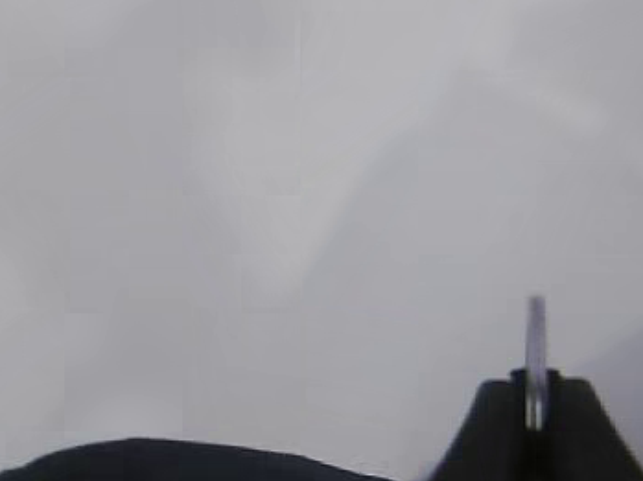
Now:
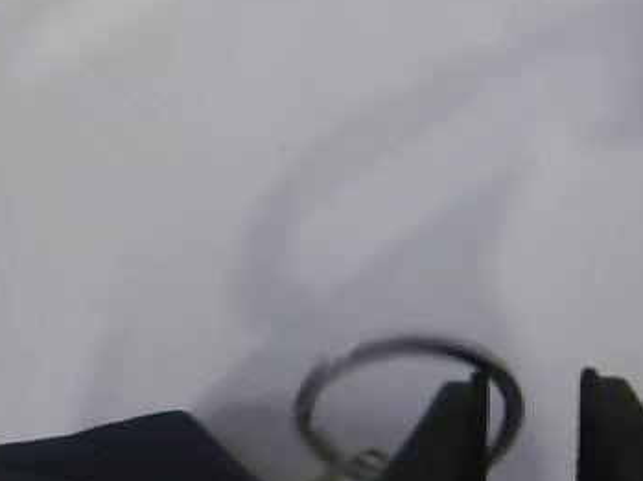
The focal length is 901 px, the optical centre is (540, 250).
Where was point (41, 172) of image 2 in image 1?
[240, 326]
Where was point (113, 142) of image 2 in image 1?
[298, 309]
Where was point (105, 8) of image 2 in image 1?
[303, 215]
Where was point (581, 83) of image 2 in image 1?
[640, 295]
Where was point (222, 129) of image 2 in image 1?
[380, 306]
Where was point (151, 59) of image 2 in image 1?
[333, 253]
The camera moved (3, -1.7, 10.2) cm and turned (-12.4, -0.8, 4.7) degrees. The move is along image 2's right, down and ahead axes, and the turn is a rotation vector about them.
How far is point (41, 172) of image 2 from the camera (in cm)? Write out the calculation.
Match in image 1: (240, 326)
Lens distortion: small
Without the rotation = (240, 326) rotated by (12.4, 0.8, -4.7) degrees = (252, 154)
Parallax in x = 252 - 41 = 211 px
Pixels from centre = 252 - 540 = -288 px
Depth = (focal length · move right - pixels from centre · move ahead) / parallax = (901 · 3 - (-288) · 10.2) / 211 = (2703 - (-2937.6)) / 211 = 5640.6 / 211 = 26.7 cm
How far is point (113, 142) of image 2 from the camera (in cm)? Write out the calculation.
Match in image 1: (298, 309)
Lens distortion: small
Without the rotation = (298, 309) rotated by (12.4, 0.8, -4.7) degrees = (307, 133)
Parallax in x = 307 - 113 = 194 px
Pixels from centre = 307 - 540 = -233 px
Depth = (focal length · move right - pixels from centre · move ahead) / parallax = (901 · 3 - (-233) · 10.2) / 194 = (2703 - (-2376.6)) / 194 = 5079.6 / 194 = 26.2 cm
